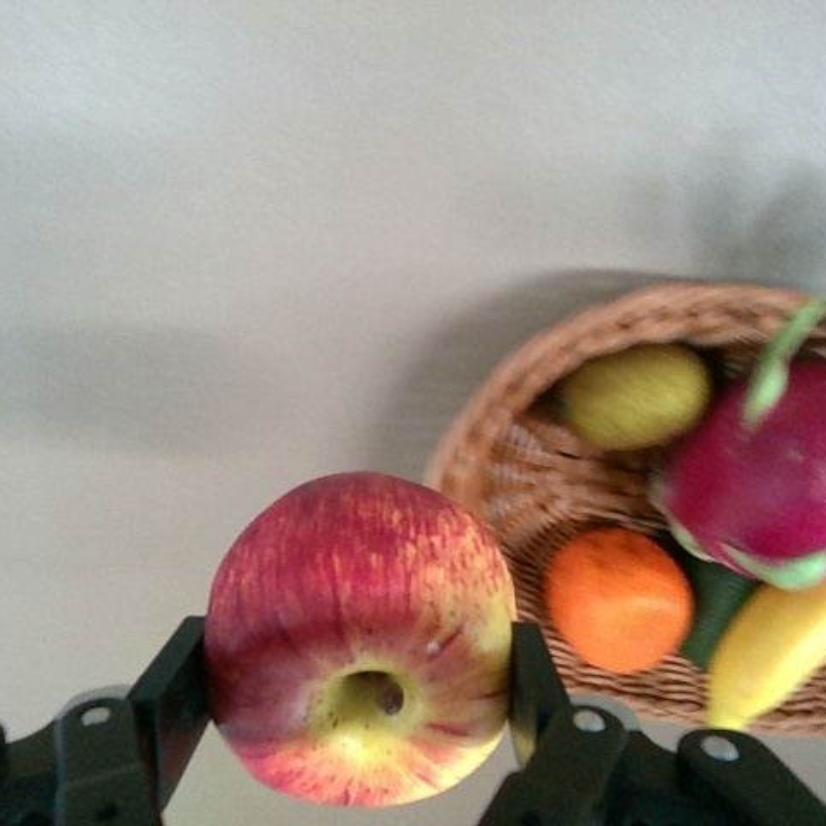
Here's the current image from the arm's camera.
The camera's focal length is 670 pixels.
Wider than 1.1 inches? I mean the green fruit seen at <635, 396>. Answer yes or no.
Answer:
yes
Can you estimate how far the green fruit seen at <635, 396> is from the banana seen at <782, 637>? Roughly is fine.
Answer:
roughly 6 inches
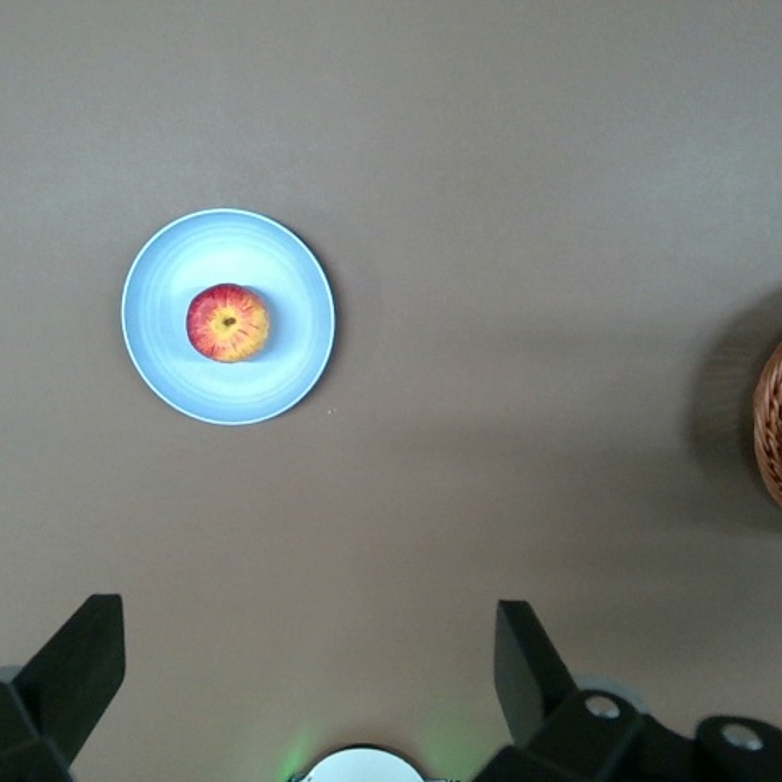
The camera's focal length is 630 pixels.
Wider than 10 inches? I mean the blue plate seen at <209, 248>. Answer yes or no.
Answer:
no
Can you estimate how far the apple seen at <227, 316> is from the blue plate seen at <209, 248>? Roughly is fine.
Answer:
roughly 3 inches
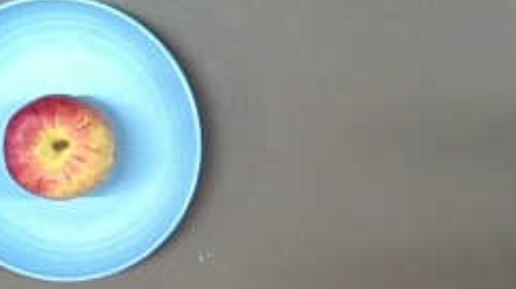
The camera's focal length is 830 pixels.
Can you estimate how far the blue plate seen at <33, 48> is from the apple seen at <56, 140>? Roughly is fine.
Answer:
roughly 3 inches
